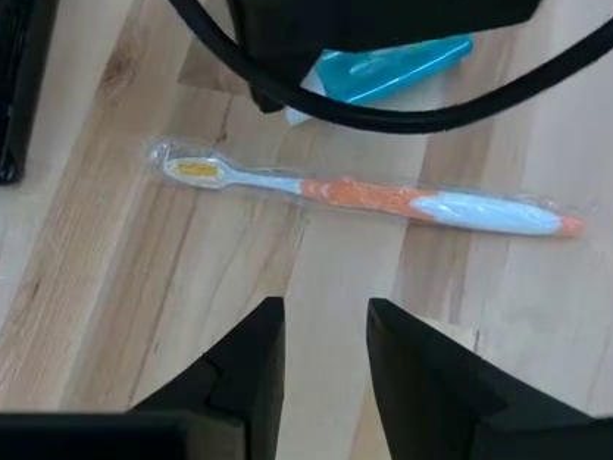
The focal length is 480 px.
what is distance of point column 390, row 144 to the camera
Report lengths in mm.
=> 225 millimetres.
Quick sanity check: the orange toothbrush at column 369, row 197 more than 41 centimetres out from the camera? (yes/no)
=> No.
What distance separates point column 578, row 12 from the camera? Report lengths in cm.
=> 23.2 centimetres.
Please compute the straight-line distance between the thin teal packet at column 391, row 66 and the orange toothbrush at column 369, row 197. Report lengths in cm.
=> 6.2 centimetres.
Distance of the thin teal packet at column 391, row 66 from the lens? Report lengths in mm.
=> 223 millimetres.
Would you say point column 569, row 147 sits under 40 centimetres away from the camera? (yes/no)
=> Yes.
